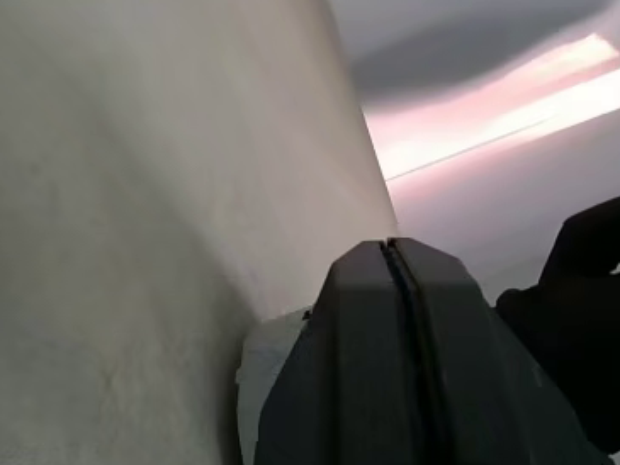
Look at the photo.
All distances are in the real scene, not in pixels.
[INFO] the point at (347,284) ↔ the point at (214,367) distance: 136 mm.
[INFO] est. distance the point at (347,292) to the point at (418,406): 16 mm.
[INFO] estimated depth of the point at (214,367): 206 mm.
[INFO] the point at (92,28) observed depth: 213 mm.
